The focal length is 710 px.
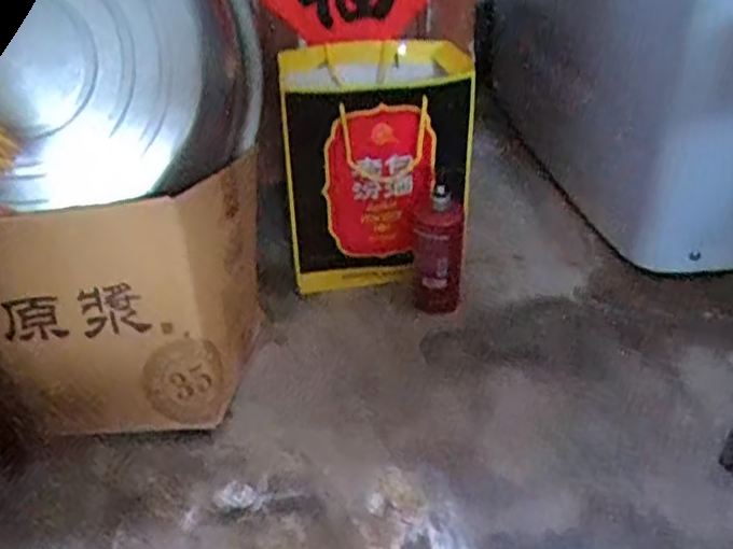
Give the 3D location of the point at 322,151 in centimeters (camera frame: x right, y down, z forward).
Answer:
(-5.8, -16.4, 94.6)

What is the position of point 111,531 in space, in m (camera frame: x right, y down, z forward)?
(-0.266, 0.268, 0.742)

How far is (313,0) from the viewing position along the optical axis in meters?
1.012

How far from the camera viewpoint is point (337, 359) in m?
0.962

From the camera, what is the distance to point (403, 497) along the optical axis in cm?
76.1

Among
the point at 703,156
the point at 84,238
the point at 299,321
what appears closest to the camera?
the point at 84,238

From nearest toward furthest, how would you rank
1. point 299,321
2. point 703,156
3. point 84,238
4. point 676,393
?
point 84,238 < point 703,156 < point 676,393 < point 299,321

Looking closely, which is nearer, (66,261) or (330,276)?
(66,261)

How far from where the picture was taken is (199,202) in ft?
2.496

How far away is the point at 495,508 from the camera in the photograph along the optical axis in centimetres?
74.8

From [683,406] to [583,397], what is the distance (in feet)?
0.436

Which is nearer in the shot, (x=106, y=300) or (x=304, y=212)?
(x=106, y=300)

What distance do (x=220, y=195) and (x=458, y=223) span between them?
0.318m

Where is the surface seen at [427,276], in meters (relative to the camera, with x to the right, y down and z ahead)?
(0.086, 0.002, 1.003)

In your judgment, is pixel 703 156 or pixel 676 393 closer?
pixel 703 156

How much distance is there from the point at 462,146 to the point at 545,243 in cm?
32.4

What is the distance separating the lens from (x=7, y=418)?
30.49 inches

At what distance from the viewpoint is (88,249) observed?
0.725m

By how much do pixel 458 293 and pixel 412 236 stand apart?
0.111 metres

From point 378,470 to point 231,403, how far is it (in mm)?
195

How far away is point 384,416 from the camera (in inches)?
33.53

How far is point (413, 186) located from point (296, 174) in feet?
0.523

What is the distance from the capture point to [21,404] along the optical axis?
779 millimetres
